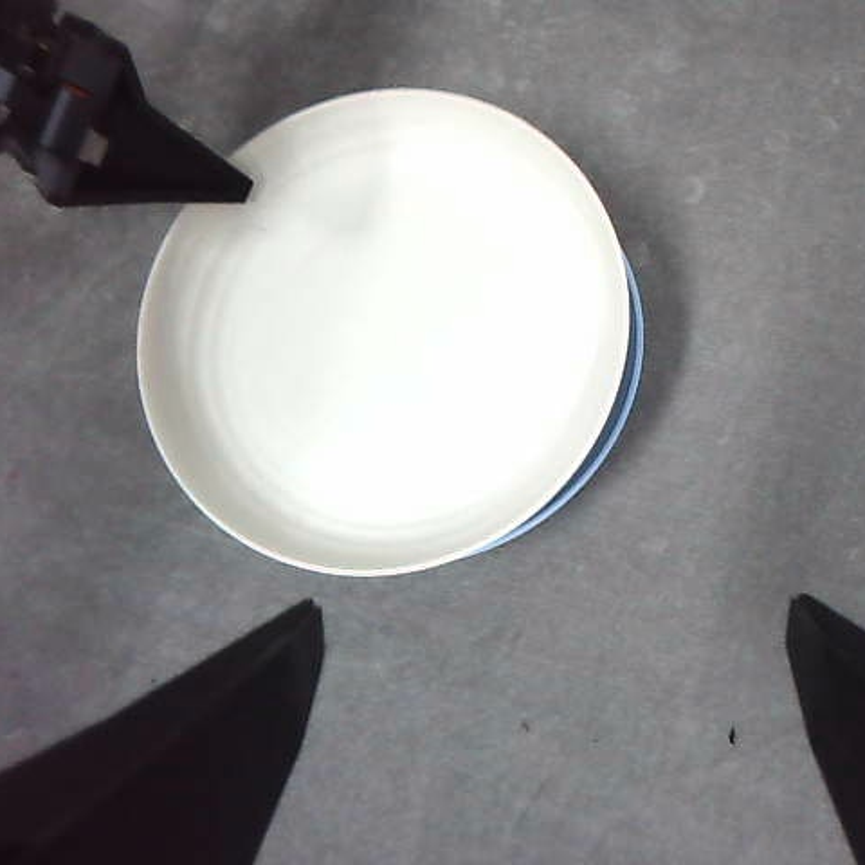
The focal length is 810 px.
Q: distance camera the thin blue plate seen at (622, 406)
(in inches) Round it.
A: Approximately 14 inches.
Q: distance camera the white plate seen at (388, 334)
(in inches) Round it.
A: Approximately 15 inches.
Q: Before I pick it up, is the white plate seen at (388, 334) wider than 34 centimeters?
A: no
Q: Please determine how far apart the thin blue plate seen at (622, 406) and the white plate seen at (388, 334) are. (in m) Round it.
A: About 0.11 meters.
